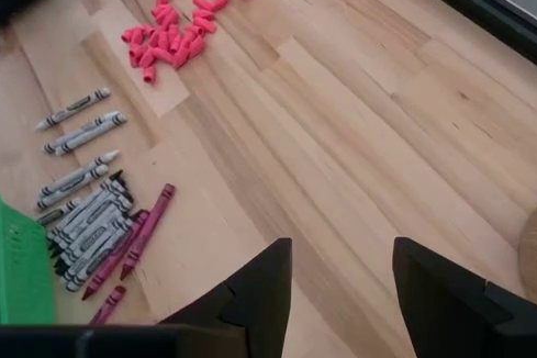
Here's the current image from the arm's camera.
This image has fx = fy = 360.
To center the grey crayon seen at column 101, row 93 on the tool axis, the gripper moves 242 mm to the left and 17 mm up.
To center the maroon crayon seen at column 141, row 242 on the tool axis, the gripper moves 161 mm to the left and 98 mm down.
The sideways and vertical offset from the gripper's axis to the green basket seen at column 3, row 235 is 260 mm to the left and 80 mm down.
